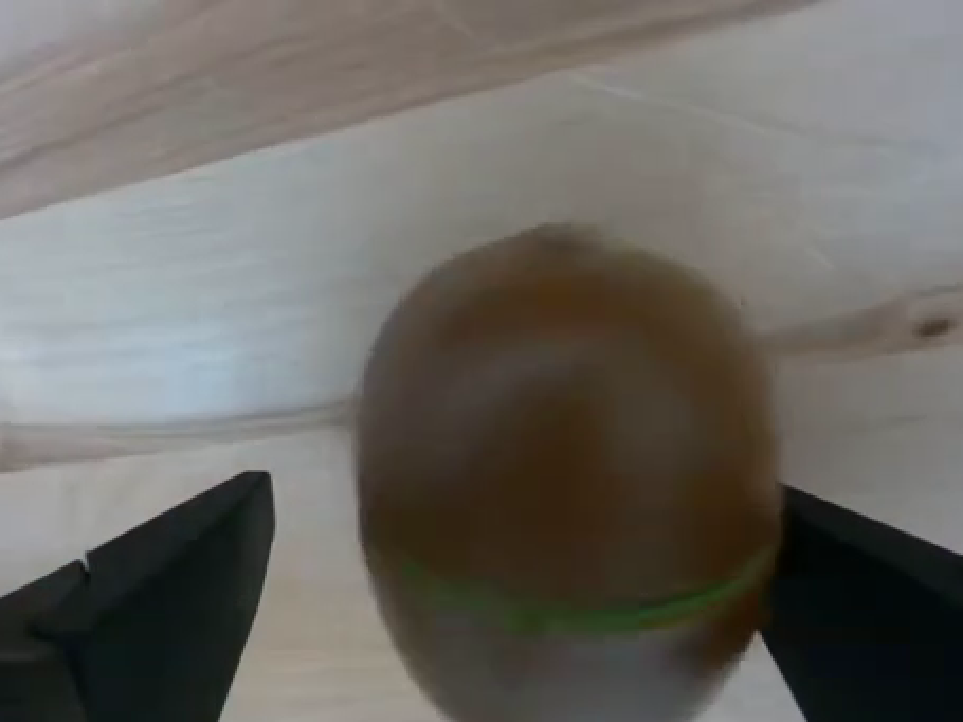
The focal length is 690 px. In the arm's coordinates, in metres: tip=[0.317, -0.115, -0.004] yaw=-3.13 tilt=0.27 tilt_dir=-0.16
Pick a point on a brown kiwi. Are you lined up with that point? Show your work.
Brown kiwi: pixel (570, 490)
Spot straight below the gripper: (505, 507)
Gap right in the picture ≈ 0.011 m
Gap up in the picture ≈ 0.013 m
Picture right, in the arm's axes = (cos(yaw), sin(yaw)) = (cos(-3.13), sin(-3.13)) = (-1.000, -0.012)
Picture up, in the arm's axes = (-sin(yaw), cos(yaw)) = (0.012, -1.000)
Move = gap right × picture right + gap up × picture up = 0.011 × (-1.000, -0.012) + 0.013 × (0.012, -1.000) = (-0.011, -0.013) m
New position = tip + move = (0.317, -0.115) + (-0.011, -0.013) = (0.306, -0.128) m
Distance to move = √((-0.011)² + (-0.013)²) = 0.017 m
Lined up (within 0.02 m)? 0.017 < 0.02, so yes
